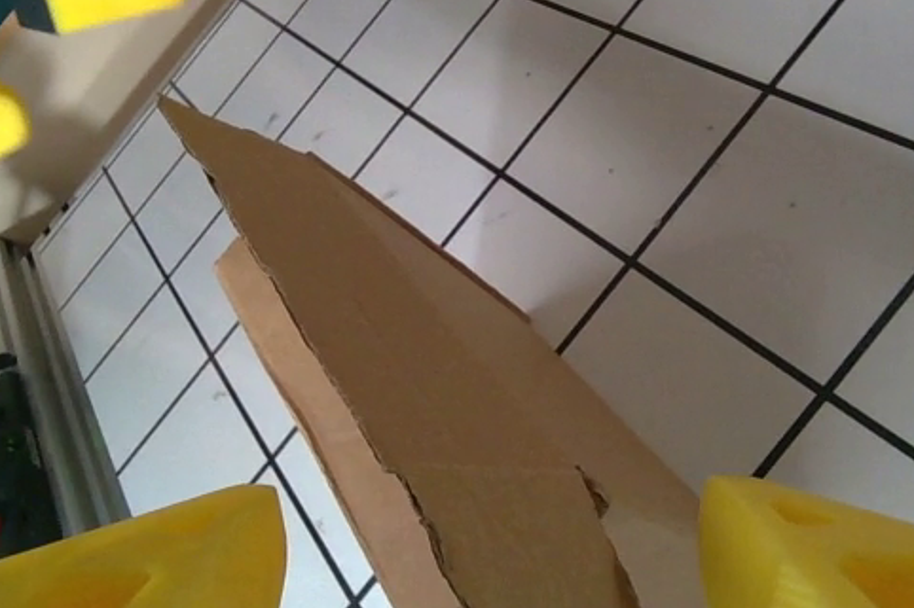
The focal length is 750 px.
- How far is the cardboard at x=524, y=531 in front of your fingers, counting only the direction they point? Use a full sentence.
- Projected onto the approach axis, the distance from the fingertips to the cardboard at x=524, y=531 comes to 2.0 centimetres.
